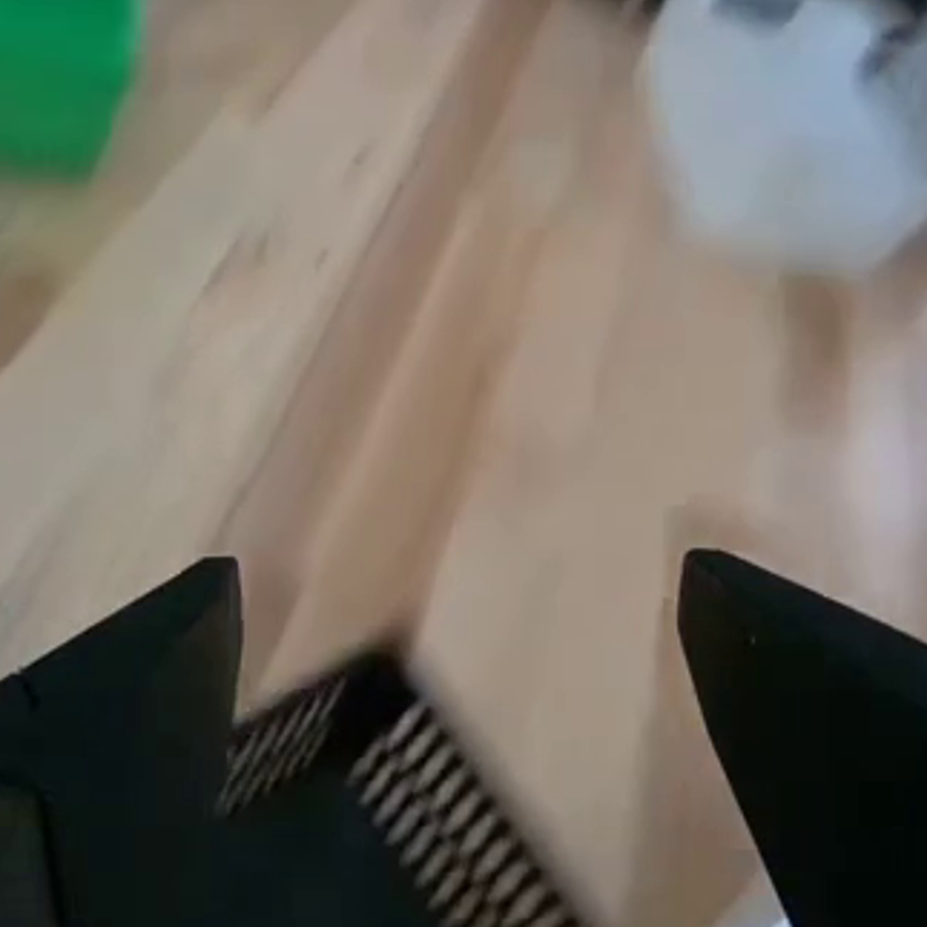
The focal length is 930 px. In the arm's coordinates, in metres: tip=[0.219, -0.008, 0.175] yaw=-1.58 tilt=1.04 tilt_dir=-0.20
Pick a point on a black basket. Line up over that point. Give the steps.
Black basket: pixel (368, 816)
Spot straight below the gripper: (197, 911)
Offset right in the image ≈ 0.049 m
Offset up in the image ≈ 0.029 m
Image right, in the arm's axes = (cos(yaw), sin(yaw)) = (cos(-1.58), sin(-1.58)) = (-0.009, -1.000)
Image up, in the arm's axes = (-sin(yaw), cos(yaw)) = (1.000, -0.009)
Move = offset right * image right + offset up * image up = 0.049 * (-0.009, -1.000) + 0.029 * (1.000, -0.009) = (0.029, -0.049) m
Target = tip + move = (0.219, -0.008) + (0.029, -0.049) = (0.248, -0.057) m
Length of the move = sqrt(0.029^2 + (-0.049)^2) = 0.057 m
Lined up already (within 0.02 m)? 0.057 >= 0.02, so no
